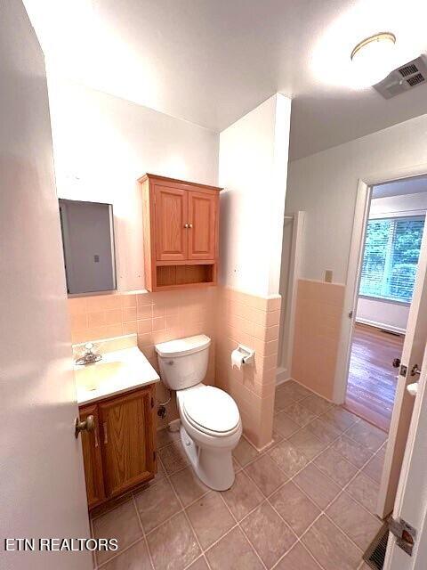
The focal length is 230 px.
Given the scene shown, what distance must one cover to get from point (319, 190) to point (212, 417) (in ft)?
7.01

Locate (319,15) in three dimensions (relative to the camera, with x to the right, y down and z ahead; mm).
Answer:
(417, -1056, 900)

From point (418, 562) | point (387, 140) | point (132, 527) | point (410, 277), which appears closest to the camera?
point (418, 562)

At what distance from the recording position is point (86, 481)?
1197mm

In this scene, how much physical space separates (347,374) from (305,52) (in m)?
2.38

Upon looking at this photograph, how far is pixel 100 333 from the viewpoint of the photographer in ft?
4.96

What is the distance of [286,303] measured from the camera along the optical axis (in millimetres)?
2525

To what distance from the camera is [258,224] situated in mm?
1558

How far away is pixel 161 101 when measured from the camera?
1433 millimetres

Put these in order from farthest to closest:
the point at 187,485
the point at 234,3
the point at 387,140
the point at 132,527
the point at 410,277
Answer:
the point at 410,277, the point at 387,140, the point at 187,485, the point at 132,527, the point at 234,3

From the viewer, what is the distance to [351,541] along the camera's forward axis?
117 centimetres

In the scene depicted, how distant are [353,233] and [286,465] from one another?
1.86 metres

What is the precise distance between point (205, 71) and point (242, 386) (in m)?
2.02

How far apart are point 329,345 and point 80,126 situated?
253 centimetres

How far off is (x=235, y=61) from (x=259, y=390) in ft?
6.39

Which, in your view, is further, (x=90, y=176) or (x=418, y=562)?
(x=90, y=176)

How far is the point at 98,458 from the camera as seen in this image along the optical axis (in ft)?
3.95

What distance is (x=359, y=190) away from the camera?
74.3 inches

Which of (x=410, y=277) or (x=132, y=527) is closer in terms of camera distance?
(x=132, y=527)

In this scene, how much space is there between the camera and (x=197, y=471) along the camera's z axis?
1.52 m

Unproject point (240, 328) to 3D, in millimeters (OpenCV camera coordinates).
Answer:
(209, 332, 1765)

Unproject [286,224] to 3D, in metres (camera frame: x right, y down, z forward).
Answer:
(0.78, -0.64, 2.45)

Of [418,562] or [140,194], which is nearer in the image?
[418,562]
